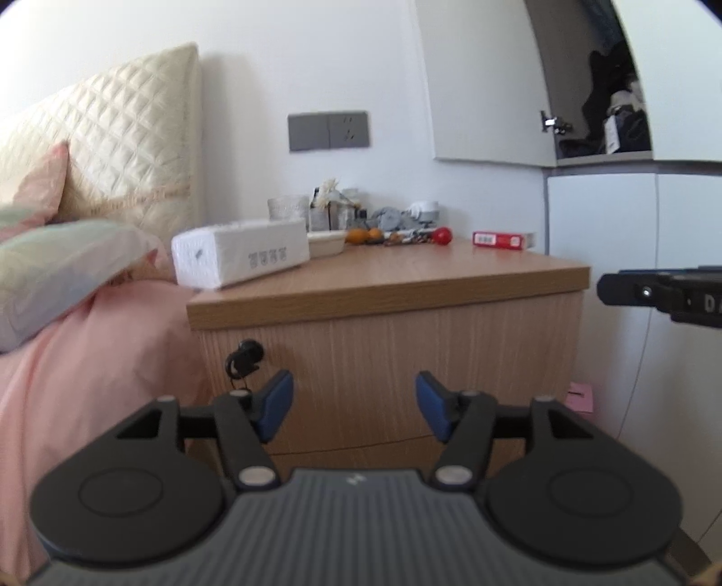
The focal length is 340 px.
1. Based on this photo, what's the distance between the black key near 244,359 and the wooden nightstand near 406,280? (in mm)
about 152 mm
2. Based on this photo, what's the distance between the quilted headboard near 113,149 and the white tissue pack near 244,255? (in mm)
about 456 mm
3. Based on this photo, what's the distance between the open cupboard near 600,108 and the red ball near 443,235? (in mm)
about 701 mm
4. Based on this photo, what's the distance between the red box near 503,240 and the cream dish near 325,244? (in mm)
about 255 mm
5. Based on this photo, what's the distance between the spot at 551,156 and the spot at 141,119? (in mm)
about 947 mm
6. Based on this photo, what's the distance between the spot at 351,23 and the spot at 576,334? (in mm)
about 788 mm
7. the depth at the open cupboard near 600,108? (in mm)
about 631 mm
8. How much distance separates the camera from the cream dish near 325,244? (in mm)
about 462 mm
